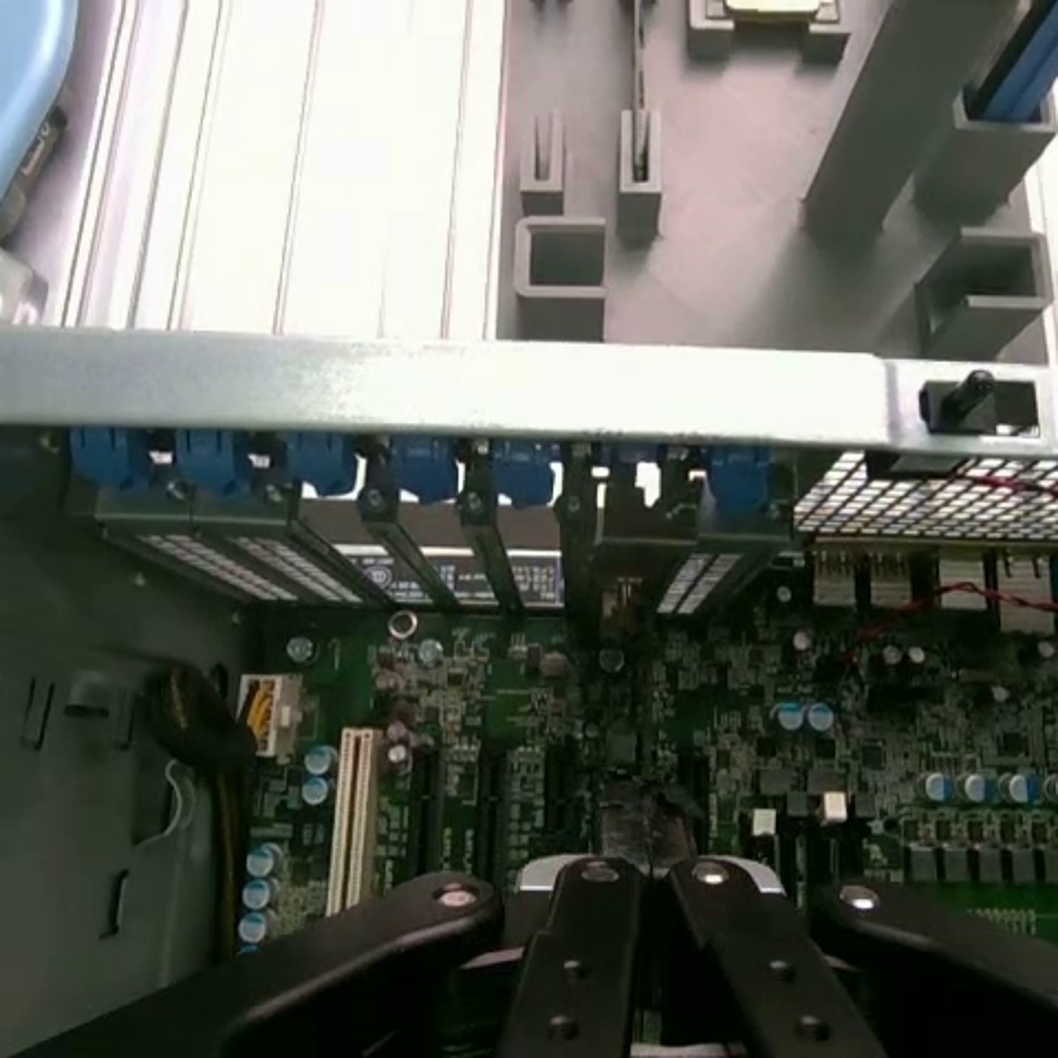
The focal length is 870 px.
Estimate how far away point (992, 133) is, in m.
0.30
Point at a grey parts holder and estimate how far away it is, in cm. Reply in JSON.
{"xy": [984, 292], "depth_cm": 31.0}
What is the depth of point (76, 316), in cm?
32.5
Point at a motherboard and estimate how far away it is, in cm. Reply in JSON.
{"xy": [975, 754], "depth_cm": 27.5}
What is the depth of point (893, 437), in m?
0.14
